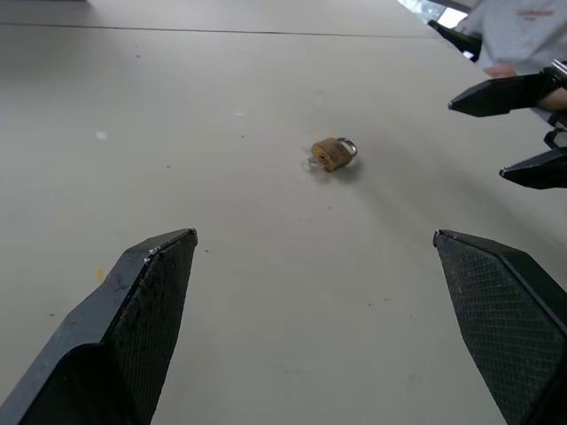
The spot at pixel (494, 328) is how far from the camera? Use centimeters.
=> approx. 7.2 cm
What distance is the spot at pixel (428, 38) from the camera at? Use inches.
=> approx. 24.7 in
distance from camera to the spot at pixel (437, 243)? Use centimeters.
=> approx. 10.1 cm
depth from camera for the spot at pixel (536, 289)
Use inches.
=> approx. 2.5 in
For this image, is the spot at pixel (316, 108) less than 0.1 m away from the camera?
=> no
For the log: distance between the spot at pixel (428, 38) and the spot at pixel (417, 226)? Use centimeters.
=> approx. 53.2 cm
